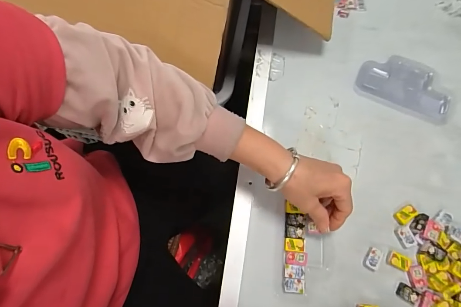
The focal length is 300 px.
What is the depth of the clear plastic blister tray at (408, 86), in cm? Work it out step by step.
Endpoints: (359, 69), (449, 104)
Real size ~ 14.5 cm
Apparent size = sqrt((449 - 359)**2 + (104 - 69)**2) = 97 px
Distance from the camera = focal length * real size / apparent size = 300 * 14.5 / 97 = 44.8 cm
